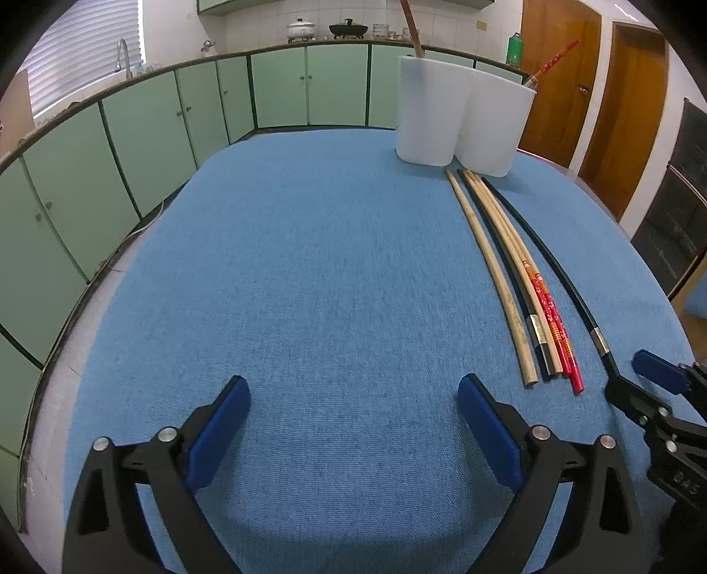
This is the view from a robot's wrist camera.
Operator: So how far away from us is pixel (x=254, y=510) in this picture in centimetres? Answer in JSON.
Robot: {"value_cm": 8.0}
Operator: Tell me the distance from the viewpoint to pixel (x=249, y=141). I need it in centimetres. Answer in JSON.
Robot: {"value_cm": 32.5}
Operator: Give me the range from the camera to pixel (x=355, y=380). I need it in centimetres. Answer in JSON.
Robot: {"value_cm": 12.0}
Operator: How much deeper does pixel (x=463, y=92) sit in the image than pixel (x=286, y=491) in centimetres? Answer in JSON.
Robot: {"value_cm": 9.8}
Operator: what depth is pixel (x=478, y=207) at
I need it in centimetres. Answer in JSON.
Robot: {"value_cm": 21.5}
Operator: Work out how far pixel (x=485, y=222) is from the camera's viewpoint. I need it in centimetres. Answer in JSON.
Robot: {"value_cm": 20.1}
